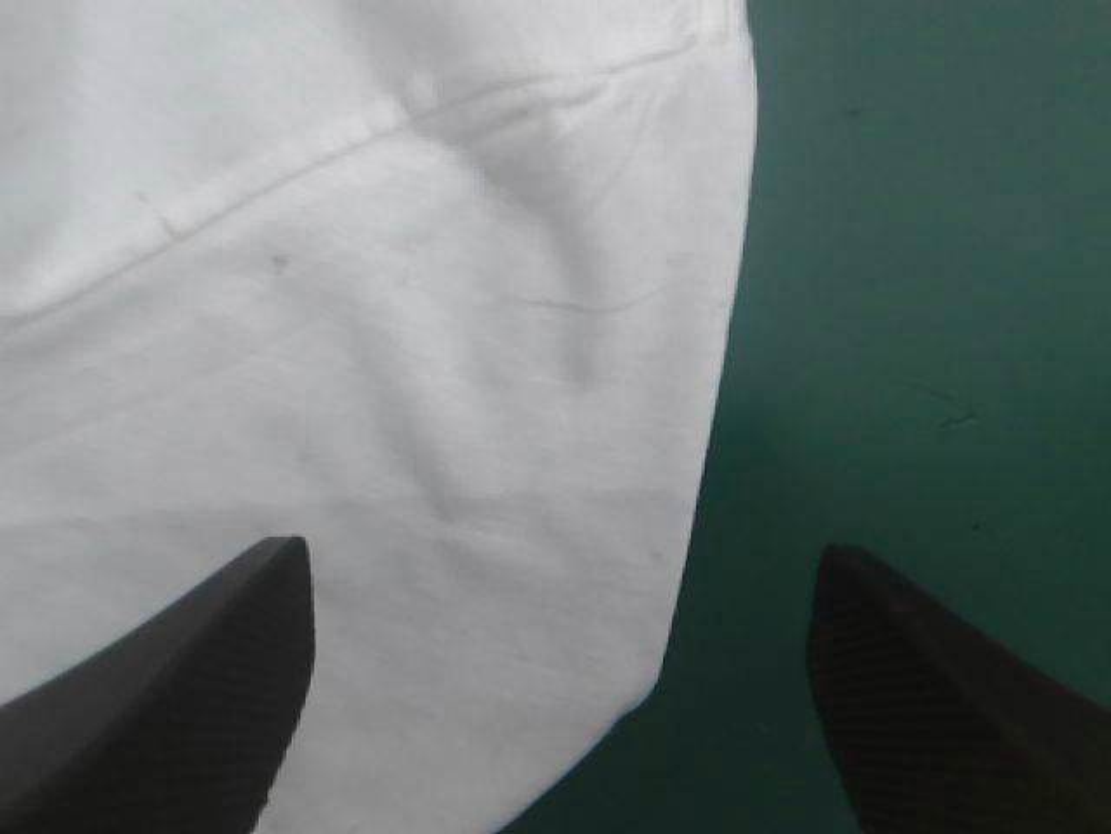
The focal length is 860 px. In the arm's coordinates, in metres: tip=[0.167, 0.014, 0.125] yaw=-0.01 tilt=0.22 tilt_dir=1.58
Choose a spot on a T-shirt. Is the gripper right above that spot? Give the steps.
T-shirt: at (348, 400)
Where the gripper would land: (561, 498)
Offset right in the picture ≈ -0.042 m
Offset up in the picture ≈ 0.020 m
Picture right, in the arm's axes = (cos(yaw), sin(yaw)) = (cos(-0.01), sin(-0.01)) = (1.000, -0.010)
Picture up, in the arm's axes = (-sin(yaw), cos(yaw)) = (0.010, 1.000)
Move = offset right · picture right + offset up · picture up = -0.042 · (1.000, -0.010) + 0.020 · (0.010, 1.000) = (-0.042, 0.020) m
Target = tip + move = (0.167, 0.014) + (-0.042, 0.020) = (0.125, 0.034) m
Distance to move = √((-0.042)² + 0.020²) = 0.047 m
Lined up (within 0.02 m)? 0.047 ≥ 0.02, so no
